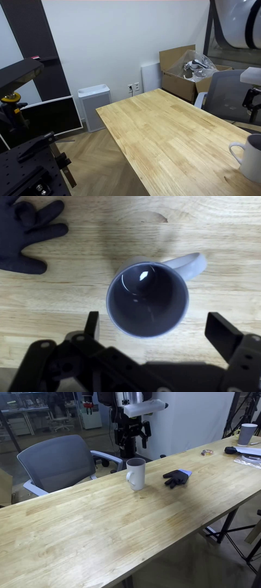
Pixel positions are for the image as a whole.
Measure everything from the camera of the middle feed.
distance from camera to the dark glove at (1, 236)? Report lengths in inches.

About 11.3 inches.

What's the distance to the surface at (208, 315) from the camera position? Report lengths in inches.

About 6.4 inches.

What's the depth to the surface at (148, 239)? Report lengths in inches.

About 12.2 inches.

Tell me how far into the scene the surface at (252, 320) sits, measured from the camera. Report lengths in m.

About 0.354 metres.

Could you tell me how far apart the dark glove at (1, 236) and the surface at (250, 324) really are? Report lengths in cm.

About 42.8 centimetres.

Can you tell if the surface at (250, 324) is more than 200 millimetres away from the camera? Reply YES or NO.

YES.

